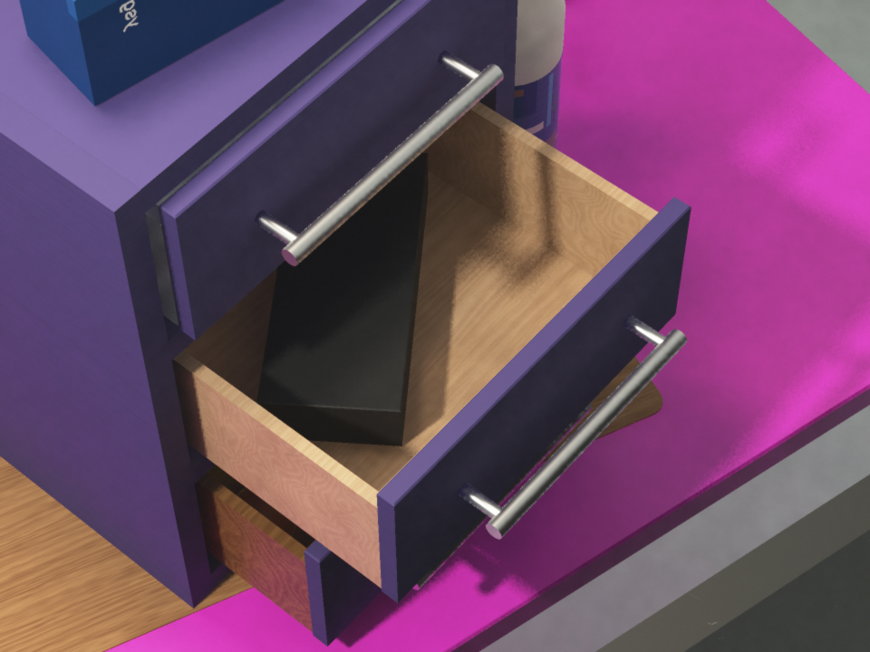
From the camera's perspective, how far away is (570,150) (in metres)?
1.550

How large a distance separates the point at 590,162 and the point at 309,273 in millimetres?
358

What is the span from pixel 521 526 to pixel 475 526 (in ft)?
0.305

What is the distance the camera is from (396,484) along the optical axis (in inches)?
42.84

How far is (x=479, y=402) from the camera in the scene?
111.8cm

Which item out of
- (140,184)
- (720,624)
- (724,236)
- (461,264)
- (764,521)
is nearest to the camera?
(720,624)

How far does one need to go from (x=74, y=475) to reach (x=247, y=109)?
1.156ft

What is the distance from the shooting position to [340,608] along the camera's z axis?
1.270 metres

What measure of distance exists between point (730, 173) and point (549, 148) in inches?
12.76

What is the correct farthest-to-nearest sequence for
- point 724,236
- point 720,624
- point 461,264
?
point 724,236 > point 461,264 > point 720,624

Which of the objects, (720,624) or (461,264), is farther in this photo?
(461,264)

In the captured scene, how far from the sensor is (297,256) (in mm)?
1079

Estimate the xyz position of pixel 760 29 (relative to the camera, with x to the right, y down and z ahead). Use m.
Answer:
(0.250, -0.227, 1.621)

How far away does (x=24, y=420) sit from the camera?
1309 mm

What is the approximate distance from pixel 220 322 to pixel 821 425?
420mm

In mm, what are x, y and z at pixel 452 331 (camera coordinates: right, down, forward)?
(11, 4, 1271)

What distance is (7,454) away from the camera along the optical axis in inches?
54.30

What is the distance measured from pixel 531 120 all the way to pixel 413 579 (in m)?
0.383

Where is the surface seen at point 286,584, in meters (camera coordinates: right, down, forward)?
(-0.089, 0.155, 1.271)

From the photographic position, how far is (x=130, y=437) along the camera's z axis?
1200mm

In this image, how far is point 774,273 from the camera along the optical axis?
1.482 m

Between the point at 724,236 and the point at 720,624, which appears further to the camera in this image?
the point at 724,236
